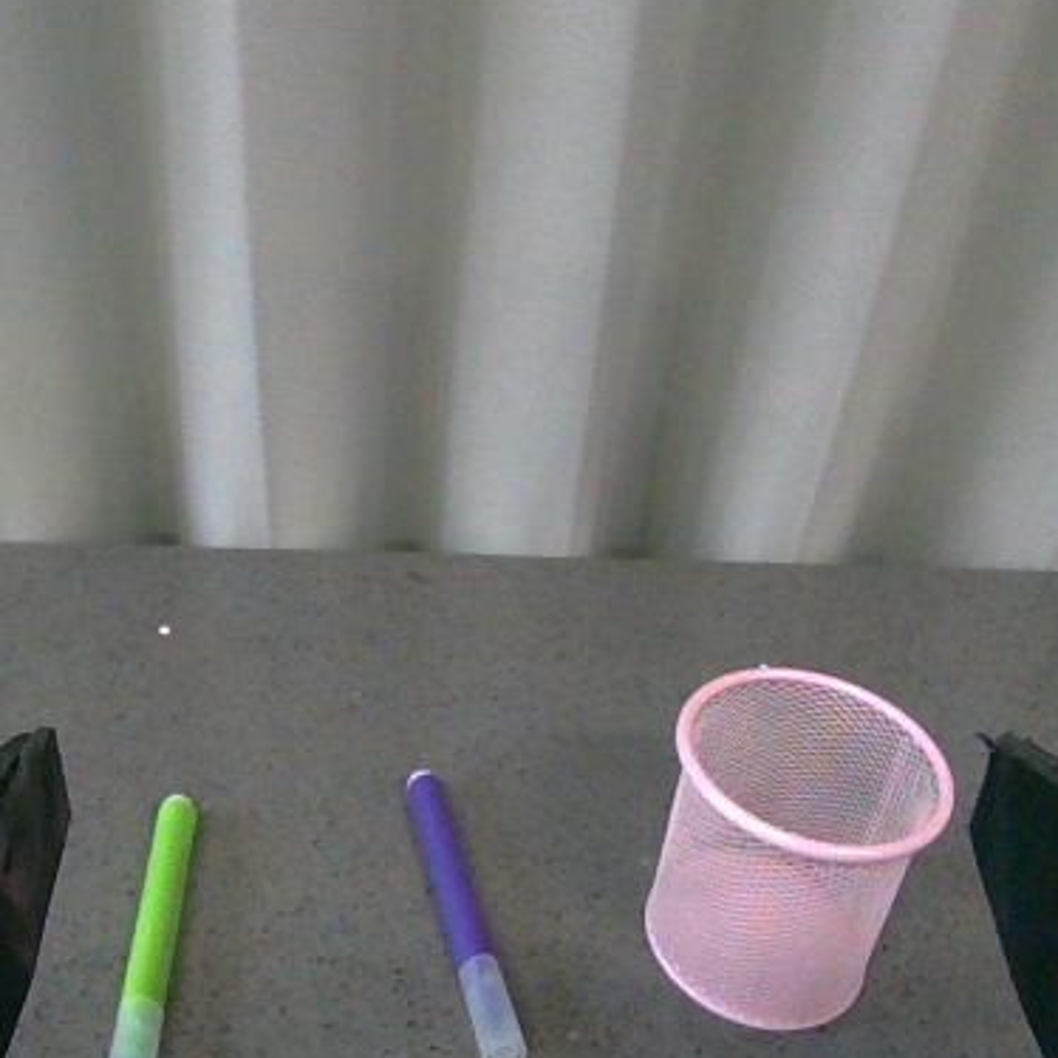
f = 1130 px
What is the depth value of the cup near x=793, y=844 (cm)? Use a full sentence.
Looking through the camera, the cup near x=793, y=844 is about 34.2 cm away.

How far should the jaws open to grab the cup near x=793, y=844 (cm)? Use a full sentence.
The cup near x=793, y=844 is approximately 7.5 cm in width.

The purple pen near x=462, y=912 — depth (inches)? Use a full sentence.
Along the camera's viewing axis, the purple pen near x=462, y=912 is 16.6 in out.

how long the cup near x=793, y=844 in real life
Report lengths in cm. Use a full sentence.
Tip to tip, the cup near x=793, y=844 measures about 12.4 cm.

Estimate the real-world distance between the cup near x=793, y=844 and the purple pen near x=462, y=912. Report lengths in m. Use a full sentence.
The direct distance between the cup near x=793, y=844 and the purple pen near x=462, y=912 works out to 0.133 m.

